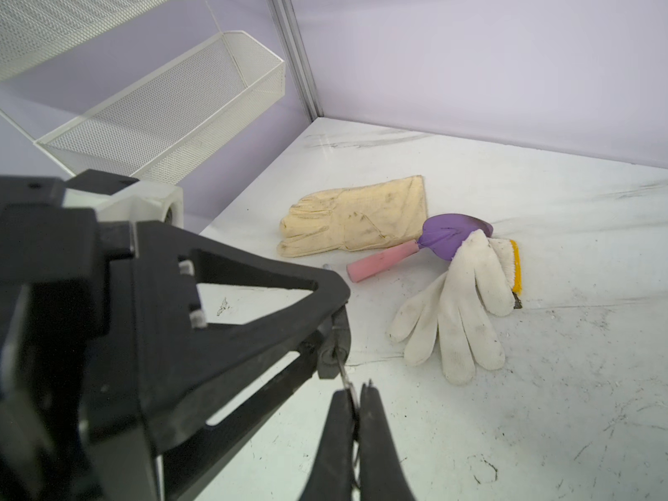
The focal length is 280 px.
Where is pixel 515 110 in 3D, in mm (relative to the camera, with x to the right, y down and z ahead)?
(306, -222, 447)

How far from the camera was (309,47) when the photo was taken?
625mm

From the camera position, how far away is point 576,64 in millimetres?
359

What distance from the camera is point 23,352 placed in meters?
0.05

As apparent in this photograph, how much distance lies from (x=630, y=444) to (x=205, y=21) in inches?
29.30

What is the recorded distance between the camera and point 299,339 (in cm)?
9.8

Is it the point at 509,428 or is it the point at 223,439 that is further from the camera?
the point at 509,428

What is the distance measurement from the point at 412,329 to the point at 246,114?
394mm

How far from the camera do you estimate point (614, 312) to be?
28.3cm

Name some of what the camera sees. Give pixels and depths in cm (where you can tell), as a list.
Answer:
- tan glove [355, 217]: 45.8 cm
- white mesh rack [174, 113]
- white glove [456, 312]: 31.8 cm
- trowel [450, 234]: 36.8 cm
- key [343, 375]

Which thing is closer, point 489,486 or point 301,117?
point 489,486

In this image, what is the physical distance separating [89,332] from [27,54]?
0.39 meters

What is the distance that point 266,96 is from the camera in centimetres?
47.3

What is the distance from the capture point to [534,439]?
248 millimetres

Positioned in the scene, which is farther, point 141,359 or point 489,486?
point 489,486

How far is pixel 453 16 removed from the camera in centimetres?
41.7

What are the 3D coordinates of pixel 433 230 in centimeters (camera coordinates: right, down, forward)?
(13.7, -2.7, 37.5)

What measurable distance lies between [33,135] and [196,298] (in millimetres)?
485
